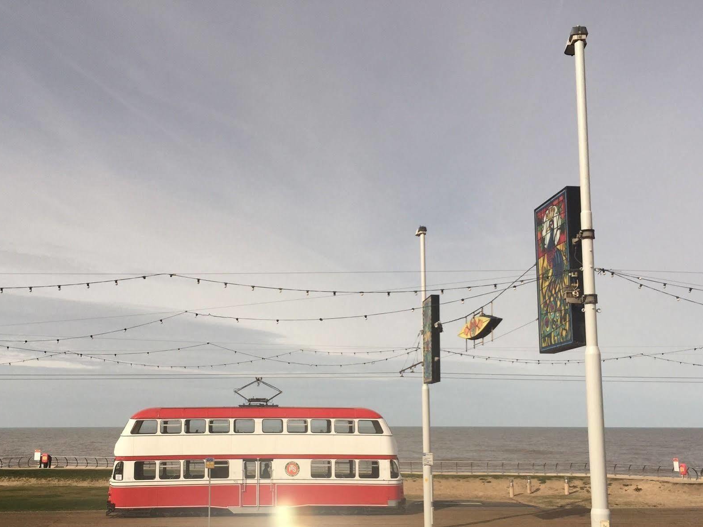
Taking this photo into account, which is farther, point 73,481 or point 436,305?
point 73,481

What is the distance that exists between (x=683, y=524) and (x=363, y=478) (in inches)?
491

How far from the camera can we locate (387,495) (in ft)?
93.3

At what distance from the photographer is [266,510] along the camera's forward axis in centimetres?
2799

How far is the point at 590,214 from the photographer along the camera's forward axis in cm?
1301

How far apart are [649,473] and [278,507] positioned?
60.1 meters

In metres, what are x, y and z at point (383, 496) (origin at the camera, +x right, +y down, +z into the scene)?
(1.28, 9.60, 28.44)

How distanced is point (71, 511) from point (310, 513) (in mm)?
10475

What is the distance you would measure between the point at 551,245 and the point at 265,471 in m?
16.8

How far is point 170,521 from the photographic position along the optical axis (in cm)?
2698

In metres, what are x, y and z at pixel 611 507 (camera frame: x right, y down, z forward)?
(12.53, 11.77, 33.90)

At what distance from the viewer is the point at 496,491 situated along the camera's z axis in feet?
137

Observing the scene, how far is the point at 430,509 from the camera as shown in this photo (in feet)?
72.7

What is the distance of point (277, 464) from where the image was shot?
28290 mm

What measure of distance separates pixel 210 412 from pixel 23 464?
5695 cm

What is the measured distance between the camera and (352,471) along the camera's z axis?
28.5 meters

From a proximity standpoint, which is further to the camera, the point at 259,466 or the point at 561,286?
the point at 259,466

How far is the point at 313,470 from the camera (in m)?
28.4

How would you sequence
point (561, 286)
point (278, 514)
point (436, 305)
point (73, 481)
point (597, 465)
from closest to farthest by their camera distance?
point (597, 465) → point (561, 286) → point (436, 305) → point (278, 514) → point (73, 481)

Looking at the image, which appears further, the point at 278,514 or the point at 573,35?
the point at 278,514

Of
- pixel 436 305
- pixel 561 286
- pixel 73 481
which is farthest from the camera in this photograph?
pixel 73 481

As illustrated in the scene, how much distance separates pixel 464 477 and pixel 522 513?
2038 cm

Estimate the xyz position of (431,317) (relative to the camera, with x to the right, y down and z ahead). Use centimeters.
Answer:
(273, 185, 2364)
